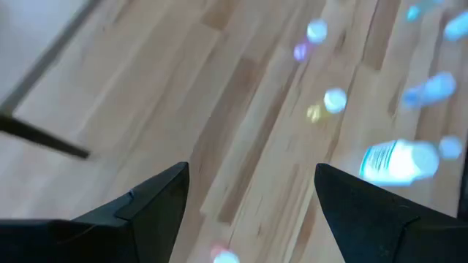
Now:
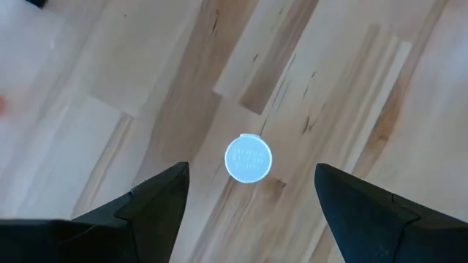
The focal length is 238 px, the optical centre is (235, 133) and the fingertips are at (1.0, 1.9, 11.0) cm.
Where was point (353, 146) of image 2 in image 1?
[290, 240]
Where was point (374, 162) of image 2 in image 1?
[303, 250]
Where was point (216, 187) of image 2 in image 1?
out of view
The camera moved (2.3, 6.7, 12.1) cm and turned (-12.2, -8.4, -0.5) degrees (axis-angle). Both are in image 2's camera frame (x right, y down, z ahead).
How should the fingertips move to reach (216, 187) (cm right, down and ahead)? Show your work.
Same point in image 1: out of view, so can't triangulate
Depth by eye ≈ 19.2 cm
Right of the camera = (x - centre x) * depth / focal length = (216 - 235) * 19.2 / 238 = -1.5 cm
Down from the camera = (y - centre y) * depth / focal length = (187 - 133) * 19.2 / 238 = 4.4 cm
From the fingertips = (right, down, depth) - fingertips = (-1.5, 4.4, 19.2) - (1.0, 1.9, 11.0) = (-2.5, 2.5, 8.2) cm
Between the fingers? no
